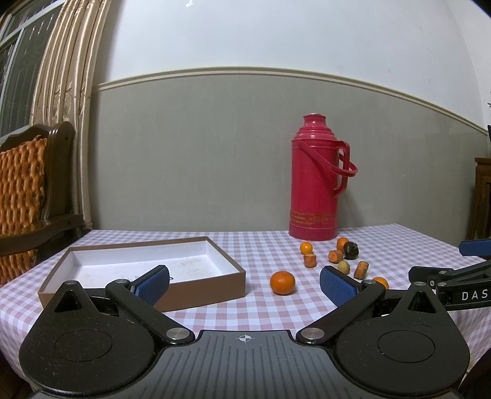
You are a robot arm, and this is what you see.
Q1. Sorting by position in the frame with the lowest in the image listed first, which of the red flask or the orange at x=282, y=281 comes first?
1: the red flask 2: the orange
A1. 2

Q2. Which would a tape measure from the camera show a smaller reading for, the red flask or the orange at x=282, y=281?
1: the red flask 2: the orange
A2. 2

